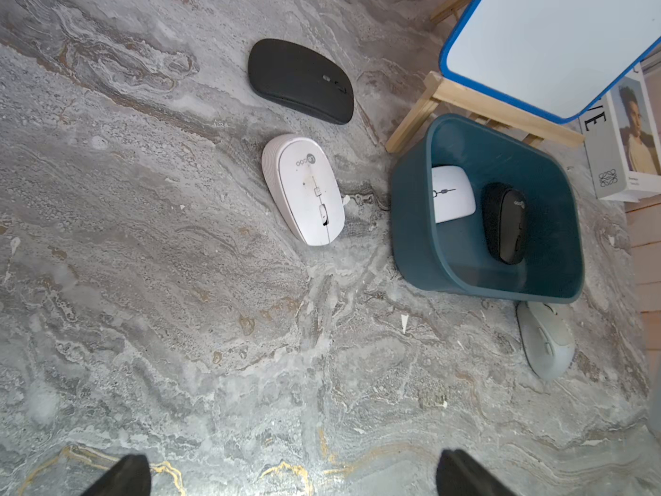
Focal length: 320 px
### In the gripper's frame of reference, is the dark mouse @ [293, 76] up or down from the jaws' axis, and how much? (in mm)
The up/down move of the end effector in its own frame that lines it up with the dark mouse @ [293, 76] is 113 millimetres up.

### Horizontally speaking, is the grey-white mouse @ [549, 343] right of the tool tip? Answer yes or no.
yes

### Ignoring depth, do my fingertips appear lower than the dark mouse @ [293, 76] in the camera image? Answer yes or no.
Yes.

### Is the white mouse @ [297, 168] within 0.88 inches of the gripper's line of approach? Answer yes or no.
no

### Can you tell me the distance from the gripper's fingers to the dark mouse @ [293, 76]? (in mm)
Estimated at 300 millimetres.

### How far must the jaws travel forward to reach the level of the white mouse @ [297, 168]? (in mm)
Roughly 215 millimetres.

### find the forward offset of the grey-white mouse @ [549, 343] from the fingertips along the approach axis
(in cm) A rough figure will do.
24 centimetres.

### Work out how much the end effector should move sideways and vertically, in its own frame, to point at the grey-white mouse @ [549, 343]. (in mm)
Move the gripper 300 millimetres right and 141 millimetres down.

